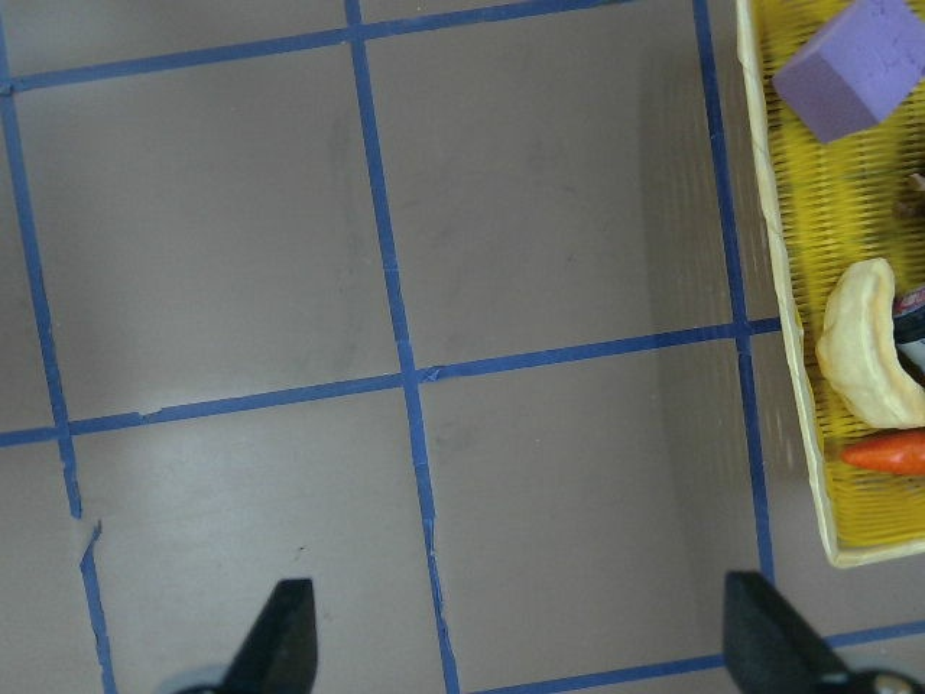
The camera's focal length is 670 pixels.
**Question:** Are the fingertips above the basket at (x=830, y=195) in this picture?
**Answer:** no

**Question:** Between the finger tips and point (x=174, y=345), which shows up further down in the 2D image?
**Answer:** the finger tips

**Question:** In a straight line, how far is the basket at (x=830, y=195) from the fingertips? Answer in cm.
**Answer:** about 42.4 centimeters

